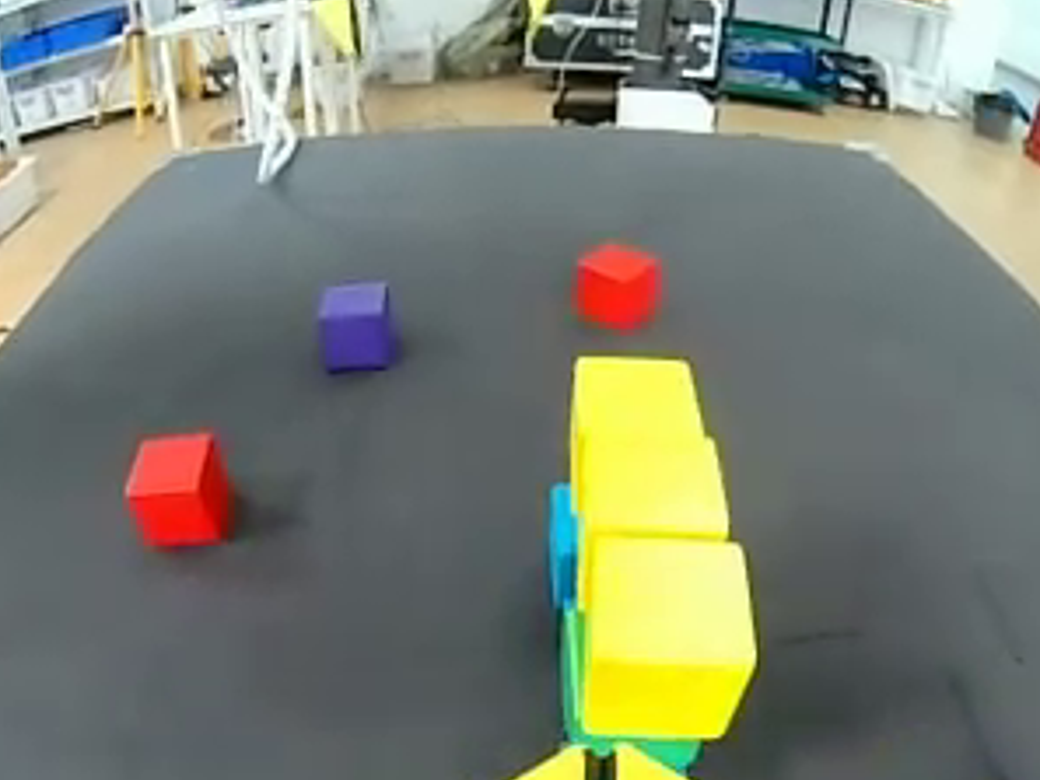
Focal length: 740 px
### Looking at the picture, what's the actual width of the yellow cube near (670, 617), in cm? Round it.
3

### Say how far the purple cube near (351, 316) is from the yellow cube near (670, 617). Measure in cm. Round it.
24

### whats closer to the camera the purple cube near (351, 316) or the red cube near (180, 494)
red cube

